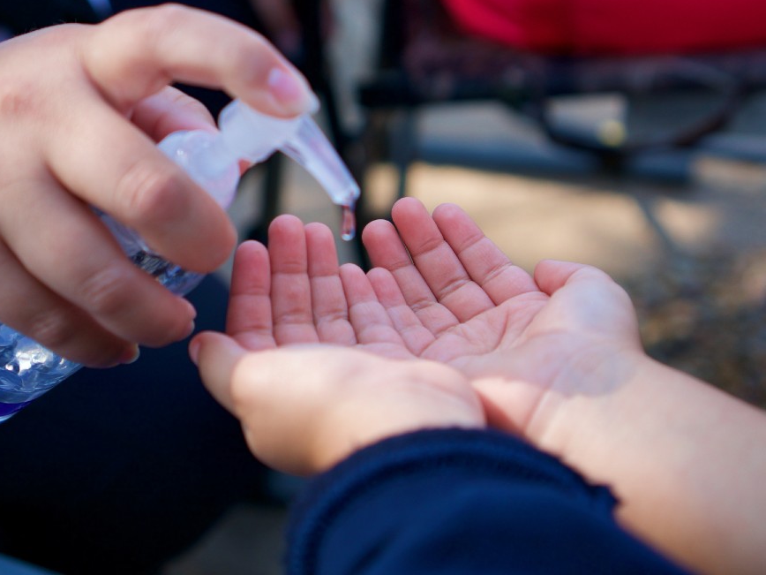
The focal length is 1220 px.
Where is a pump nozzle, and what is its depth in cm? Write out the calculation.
Position in the image: (293, 145)
Edges: (225, 109), (358, 195)
Size in the image = √((358 − 225)² + (195 − 109)²) = 158 px
True size ≈ 3.7 cm
Depth = focal length × true size ÷ size in the image = 1220 × 3.7 ÷ 158 = 28.6 cm
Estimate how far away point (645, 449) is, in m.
0.30
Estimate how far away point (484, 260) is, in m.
0.36
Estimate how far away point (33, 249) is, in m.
0.28
